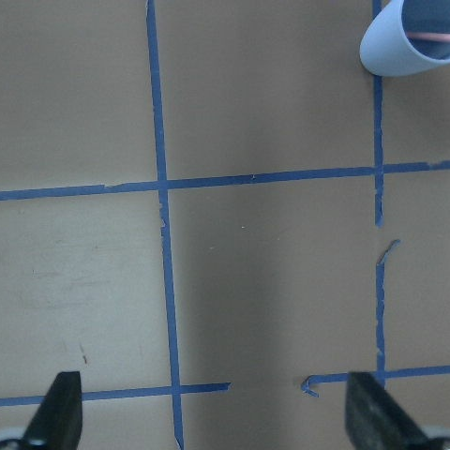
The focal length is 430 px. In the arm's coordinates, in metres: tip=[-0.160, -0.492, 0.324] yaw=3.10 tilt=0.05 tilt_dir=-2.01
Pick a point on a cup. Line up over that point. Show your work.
Cup: pixel (387, 53)
Spot straight below the gripper: (184, 258)
Offset right in the image ≈ 0.189 m
Offset up in the image ≈ 0.199 m
Image right, in the arm's axes = (cos(yaw), sin(yaw)) = (cos(3.10), sin(3.10)) = (-0.999, 0.042)
Image up, in the arm's axes = (-sin(yaw), cos(yaw)) = (-0.042, -0.999)
Move = offset right * image right + offset up * image up = 0.189 * (-0.999, 0.042) + 0.199 * (-0.042, -0.999) = (-0.197, -0.191) m
New position = tip + move = (-0.160, -0.492) + (-0.197, -0.191) = (-0.357, -0.683) m
Length of the move = sqrt((-0.197)^2 + (-0.191)^2) = 0.274 m
Lined up already (within 0.02 m)? 0.274 >= 0.02, so no
